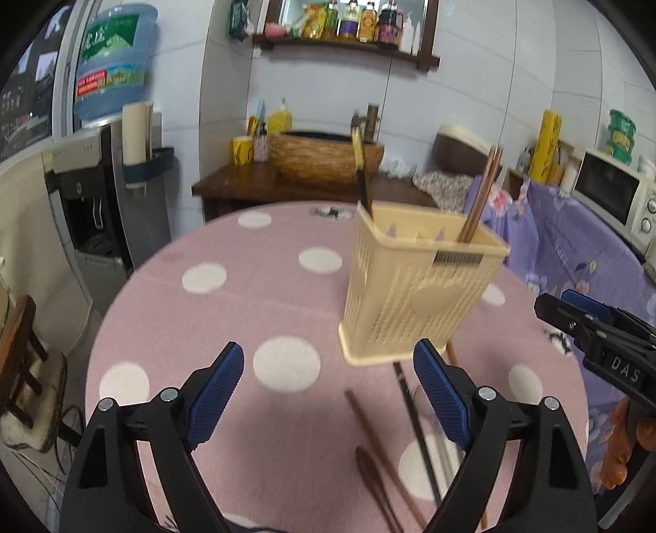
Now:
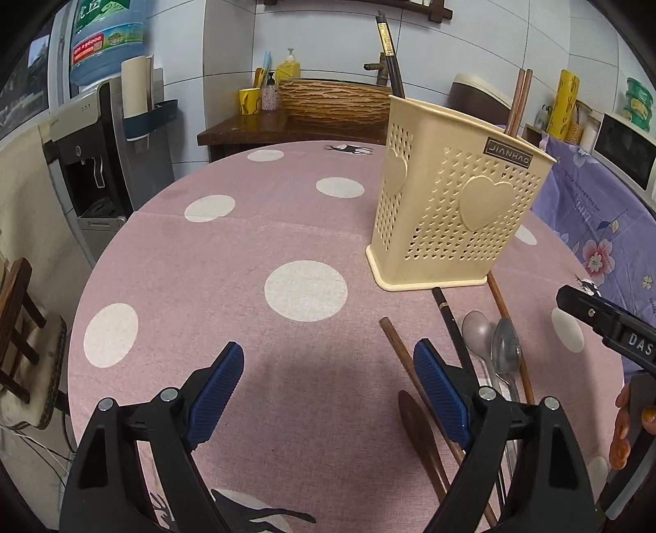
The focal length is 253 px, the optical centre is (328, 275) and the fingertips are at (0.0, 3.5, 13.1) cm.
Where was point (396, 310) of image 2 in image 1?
[360, 382]
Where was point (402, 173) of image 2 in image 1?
[362, 281]
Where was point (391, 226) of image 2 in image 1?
[355, 318]
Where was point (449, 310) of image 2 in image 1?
[405, 381]
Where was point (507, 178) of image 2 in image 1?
[457, 278]
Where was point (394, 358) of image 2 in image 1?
[355, 421]
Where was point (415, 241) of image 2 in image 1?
[375, 328]
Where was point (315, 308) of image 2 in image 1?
[294, 380]
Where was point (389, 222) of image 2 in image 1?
[354, 314]
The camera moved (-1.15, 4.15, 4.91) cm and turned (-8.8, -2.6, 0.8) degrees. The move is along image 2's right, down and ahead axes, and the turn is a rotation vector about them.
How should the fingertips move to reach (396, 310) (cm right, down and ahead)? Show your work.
Match in image 1: (360, 382)
Lens distortion: too large to triangulate
Depth ≈ 20.4 cm
Right of the camera ≈ 5.7 cm
Down from the camera ≈ 2.9 cm
Offset = (right, down, depth) - fingertips = (5.7, 2.9, 20.4) - (0.0, 3.5, 13.1) = (5.7, -0.6, 7.3) cm
Between the fingers? no
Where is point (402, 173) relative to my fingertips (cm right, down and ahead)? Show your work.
Match in image 1: (362, 281)
Lens distortion: too large to triangulate
Depth ≈ 15.6 cm
Right of the camera ≈ 5.0 cm
Down from the camera ≈ -6.9 cm
Offset = (right, down, depth) - fingertips = (5.0, -6.9, 15.6) - (0.0, 3.5, 13.1) = (5.0, -10.4, 2.5) cm
Between the fingers? no
